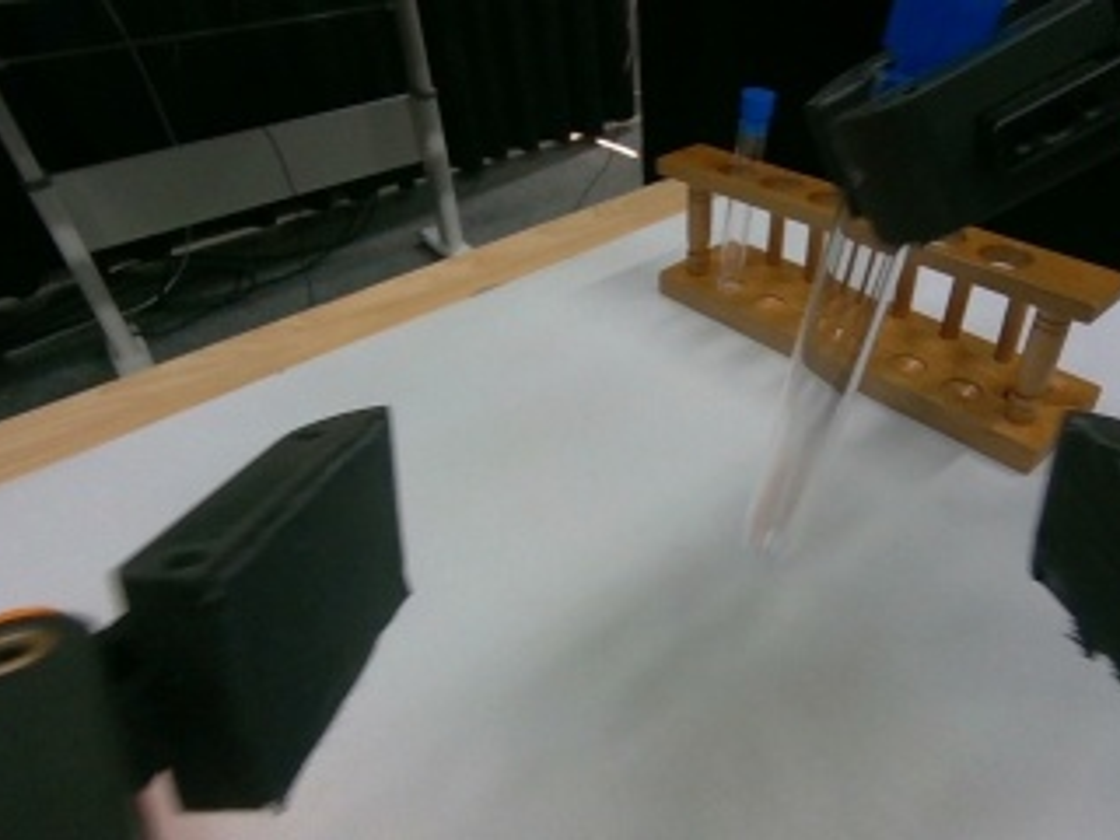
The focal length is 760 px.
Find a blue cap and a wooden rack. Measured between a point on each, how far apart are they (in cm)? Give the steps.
Blue cap: at (939, 33), depth ≈ 11.4 cm
Wooden rack: at (985, 390), depth ≈ 36.3 cm
Offset across the image ≈ 12.5 cm
Depth offset = 36.3 - 11.4 = 24.9 cm
Total distance = √(offset across the image² + depth offset²) = √(12.5² + 24.9²) = 27.9 cm
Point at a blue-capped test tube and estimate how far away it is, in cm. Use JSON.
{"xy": [757, 99], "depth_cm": 37.8}
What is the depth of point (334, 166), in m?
1.669
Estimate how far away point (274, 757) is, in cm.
6.8
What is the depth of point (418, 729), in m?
0.250
